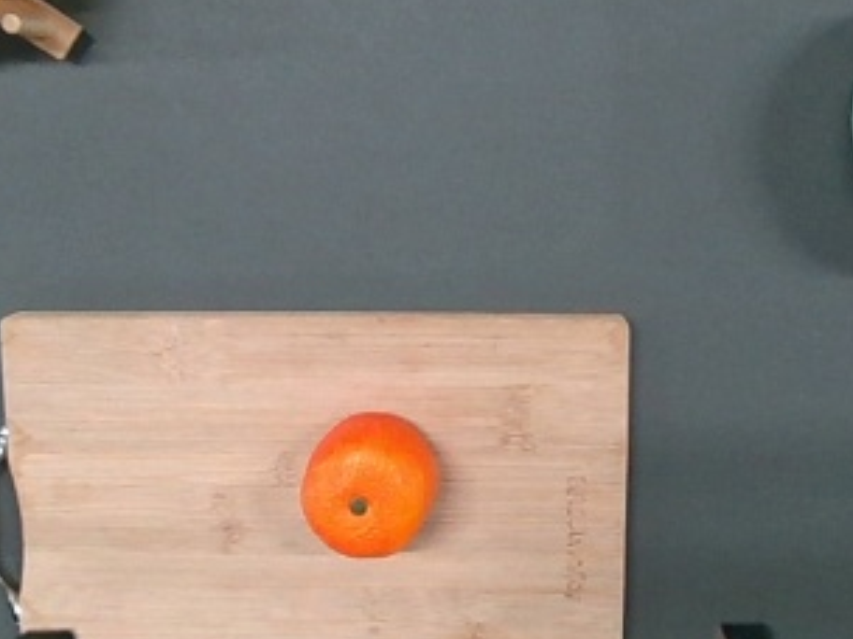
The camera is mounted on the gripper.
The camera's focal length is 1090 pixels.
Is the orange small enough across to fit a 8.5 centimetres opening?
A. No B. Yes
B. Yes
